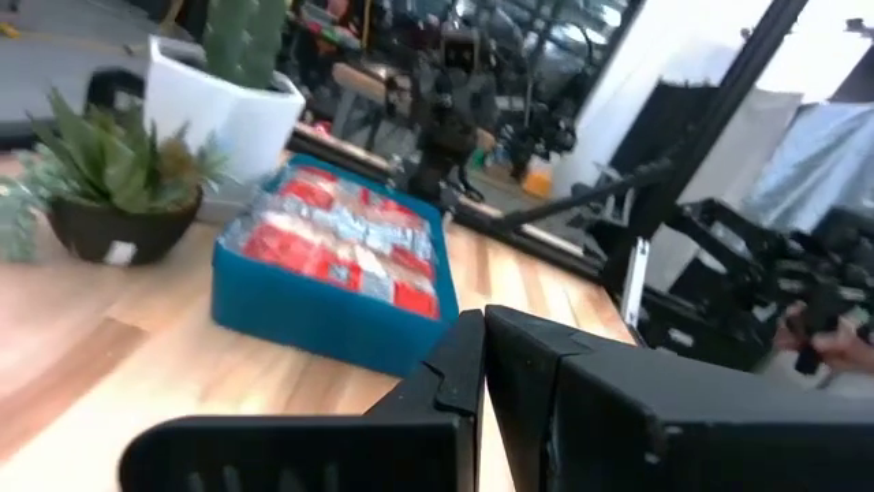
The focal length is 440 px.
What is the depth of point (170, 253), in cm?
36.6
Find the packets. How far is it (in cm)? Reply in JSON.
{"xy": [347, 239], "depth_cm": 37.6}
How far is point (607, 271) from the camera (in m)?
0.755
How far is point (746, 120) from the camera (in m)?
2.929
